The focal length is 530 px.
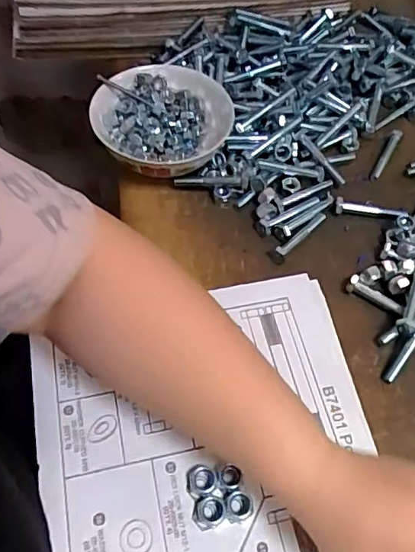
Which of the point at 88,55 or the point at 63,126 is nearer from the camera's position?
the point at 88,55

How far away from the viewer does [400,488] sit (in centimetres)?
28.0

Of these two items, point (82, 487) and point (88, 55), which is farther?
point (88, 55)

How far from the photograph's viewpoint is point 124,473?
35.9 centimetres

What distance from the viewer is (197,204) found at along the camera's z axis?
0.514 m

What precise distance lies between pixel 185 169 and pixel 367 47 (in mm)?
286

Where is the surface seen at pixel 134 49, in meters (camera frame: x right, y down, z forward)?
(-0.083, -0.259, 0.600)

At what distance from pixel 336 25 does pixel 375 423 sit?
45.1 cm

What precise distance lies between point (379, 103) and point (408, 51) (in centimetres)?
9.0

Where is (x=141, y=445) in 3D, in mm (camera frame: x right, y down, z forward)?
(-45, 117, 369)

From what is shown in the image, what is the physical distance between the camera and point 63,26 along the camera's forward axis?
564 millimetres

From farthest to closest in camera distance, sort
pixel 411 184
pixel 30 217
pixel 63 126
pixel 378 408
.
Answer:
1. pixel 63 126
2. pixel 411 184
3. pixel 378 408
4. pixel 30 217

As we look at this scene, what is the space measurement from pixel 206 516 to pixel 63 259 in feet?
0.639

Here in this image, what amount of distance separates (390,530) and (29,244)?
228mm

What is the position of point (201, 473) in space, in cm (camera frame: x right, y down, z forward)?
(-0.4, 13.2, 35.8)

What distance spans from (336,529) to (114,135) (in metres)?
0.375

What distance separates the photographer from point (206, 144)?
0.526m

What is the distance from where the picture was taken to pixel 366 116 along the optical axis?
56.1 centimetres

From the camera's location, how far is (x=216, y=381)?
28.7 centimetres

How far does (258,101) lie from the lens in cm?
57.4

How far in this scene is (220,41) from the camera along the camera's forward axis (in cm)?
59.0

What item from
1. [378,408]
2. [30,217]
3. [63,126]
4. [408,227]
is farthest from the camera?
[63,126]

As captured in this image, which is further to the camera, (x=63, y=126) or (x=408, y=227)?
(x=63, y=126)
